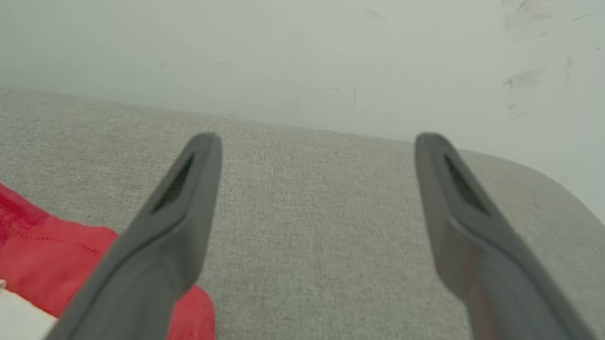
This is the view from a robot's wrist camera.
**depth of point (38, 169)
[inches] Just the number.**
12.1

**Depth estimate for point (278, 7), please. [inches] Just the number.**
21.3

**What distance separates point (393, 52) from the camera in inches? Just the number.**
22.7

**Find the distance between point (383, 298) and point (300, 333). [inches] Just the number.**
2.2

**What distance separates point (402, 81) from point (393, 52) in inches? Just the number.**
1.6

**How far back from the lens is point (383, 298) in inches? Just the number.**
10.9

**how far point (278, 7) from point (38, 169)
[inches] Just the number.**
12.9

